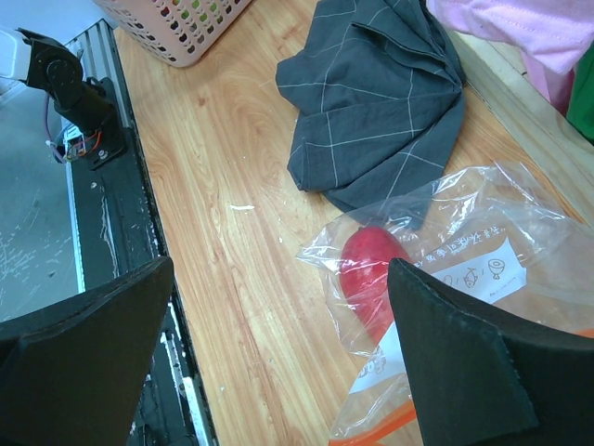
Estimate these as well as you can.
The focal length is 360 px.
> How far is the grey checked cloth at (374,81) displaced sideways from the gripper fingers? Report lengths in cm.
That's 9.7 cm to the right.
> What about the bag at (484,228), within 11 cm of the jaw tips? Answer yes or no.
No.
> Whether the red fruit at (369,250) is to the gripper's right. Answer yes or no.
Yes.
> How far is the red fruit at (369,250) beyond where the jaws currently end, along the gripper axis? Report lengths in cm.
Still 10.0 cm.
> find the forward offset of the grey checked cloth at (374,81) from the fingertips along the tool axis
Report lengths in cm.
Still 30.1 cm.
